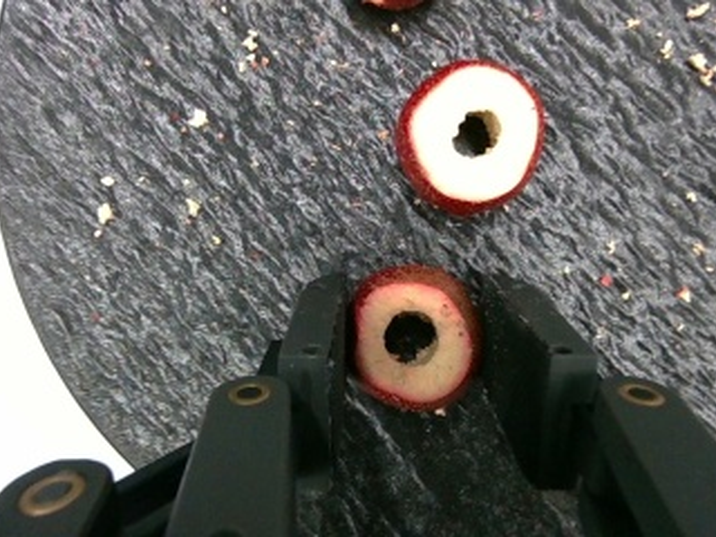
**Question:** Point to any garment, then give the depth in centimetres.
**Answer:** Not in frame.

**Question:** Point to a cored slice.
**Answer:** (381, 361)

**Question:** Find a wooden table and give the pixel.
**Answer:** Wooden table not visible.

